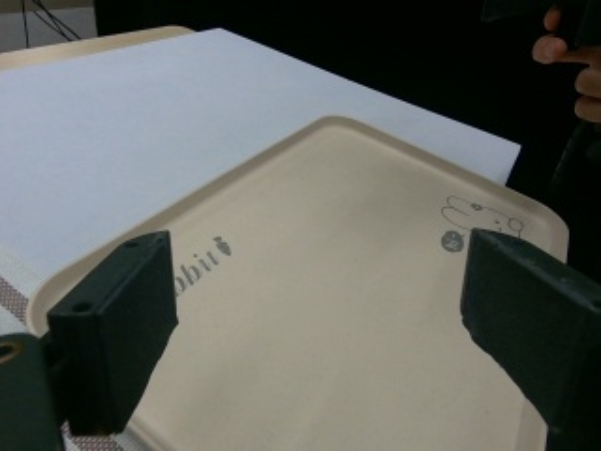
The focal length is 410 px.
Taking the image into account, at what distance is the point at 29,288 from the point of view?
237 mm

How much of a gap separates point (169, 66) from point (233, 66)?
0.292ft

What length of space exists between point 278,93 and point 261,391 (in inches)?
16.01

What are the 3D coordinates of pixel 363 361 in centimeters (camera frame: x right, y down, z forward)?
(3.7, 8.0, 24.2)

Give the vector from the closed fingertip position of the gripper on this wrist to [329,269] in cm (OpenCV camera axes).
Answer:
(1.5, 2.4, 18.1)

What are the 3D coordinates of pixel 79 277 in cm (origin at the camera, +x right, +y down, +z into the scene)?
(-13.4, 3.1, 24.3)

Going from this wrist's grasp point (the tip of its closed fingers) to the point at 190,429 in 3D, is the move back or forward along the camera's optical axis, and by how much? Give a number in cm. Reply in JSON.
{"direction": "forward", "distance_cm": 7.9}

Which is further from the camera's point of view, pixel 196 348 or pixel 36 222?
pixel 36 222

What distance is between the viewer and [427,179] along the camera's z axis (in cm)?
42.2

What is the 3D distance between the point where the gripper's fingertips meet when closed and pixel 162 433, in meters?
0.14

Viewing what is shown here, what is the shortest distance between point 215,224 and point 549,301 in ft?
0.85

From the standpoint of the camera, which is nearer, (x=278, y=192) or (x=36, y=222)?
(x=36, y=222)

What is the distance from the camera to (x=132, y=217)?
11.95 inches

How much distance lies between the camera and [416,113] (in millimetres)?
567

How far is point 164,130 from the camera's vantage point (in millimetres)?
406

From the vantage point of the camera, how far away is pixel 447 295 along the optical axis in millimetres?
299

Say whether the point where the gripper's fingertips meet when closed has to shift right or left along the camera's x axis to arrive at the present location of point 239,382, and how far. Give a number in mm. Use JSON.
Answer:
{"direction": "left", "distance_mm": 39}

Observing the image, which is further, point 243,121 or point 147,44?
point 147,44

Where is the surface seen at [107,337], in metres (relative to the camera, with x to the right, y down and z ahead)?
(-0.030, 0.017, 0.062)

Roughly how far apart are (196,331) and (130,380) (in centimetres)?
16.9

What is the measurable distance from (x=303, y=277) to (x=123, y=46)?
479 millimetres

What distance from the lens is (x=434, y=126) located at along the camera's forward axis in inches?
21.41

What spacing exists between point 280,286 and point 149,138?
0.22m

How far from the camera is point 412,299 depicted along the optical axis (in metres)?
0.29

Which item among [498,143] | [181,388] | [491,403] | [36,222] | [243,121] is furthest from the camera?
[498,143]

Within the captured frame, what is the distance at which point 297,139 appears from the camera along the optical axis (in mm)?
425

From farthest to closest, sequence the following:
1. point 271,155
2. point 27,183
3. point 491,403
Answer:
point 271,155
point 27,183
point 491,403
